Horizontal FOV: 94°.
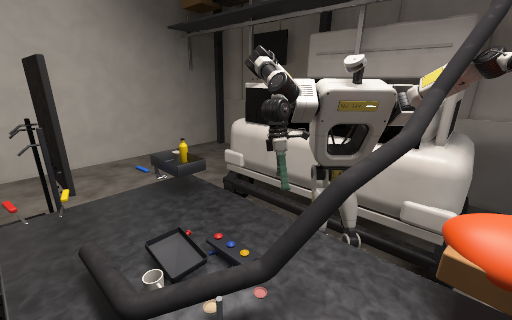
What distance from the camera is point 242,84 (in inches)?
214.29

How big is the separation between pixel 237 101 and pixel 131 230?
4.74 meters

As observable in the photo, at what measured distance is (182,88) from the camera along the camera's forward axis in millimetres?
5356

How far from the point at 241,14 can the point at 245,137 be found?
2215mm

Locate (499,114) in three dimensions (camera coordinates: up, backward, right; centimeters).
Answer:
(53.6, -284.4, 287.0)

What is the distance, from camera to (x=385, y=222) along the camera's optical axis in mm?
1905

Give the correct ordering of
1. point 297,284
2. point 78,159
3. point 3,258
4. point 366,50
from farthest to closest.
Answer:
point 78,159, point 366,50, point 3,258, point 297,284

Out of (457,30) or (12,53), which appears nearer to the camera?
(457,30)

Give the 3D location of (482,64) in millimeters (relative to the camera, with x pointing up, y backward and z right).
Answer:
(400, -1011, 949)

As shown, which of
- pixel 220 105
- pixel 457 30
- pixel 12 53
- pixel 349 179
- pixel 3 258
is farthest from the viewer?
pixel 220 105

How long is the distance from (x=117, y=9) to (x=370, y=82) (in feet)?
15.29

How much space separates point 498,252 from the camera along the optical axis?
0.66 metres

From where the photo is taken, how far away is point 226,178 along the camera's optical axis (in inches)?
120.34

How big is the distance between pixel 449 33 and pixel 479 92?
968mm

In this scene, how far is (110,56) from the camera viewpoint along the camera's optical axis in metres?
4.21

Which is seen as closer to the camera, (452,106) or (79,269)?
(79,269)

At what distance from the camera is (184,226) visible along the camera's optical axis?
1.23 meters

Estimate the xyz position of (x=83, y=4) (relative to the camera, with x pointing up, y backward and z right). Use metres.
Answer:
(2.441, -3.789, -2.708)

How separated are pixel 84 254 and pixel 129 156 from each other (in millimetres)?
4409

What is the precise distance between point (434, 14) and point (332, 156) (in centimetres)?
298.2

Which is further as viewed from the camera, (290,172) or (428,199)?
(290,172)

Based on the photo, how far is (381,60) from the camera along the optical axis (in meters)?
2.94

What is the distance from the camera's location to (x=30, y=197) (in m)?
3.15
